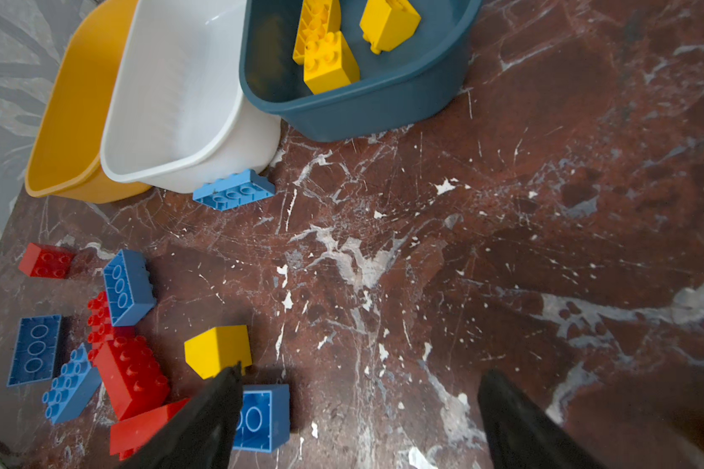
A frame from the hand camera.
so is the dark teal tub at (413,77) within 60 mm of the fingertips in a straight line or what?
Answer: No
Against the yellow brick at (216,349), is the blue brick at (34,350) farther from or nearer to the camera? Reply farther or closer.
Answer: Farther
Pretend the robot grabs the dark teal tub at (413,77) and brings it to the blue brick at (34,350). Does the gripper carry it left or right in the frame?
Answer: Left
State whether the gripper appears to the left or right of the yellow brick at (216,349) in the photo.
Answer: Right
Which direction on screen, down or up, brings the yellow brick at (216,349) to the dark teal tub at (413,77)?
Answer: Up
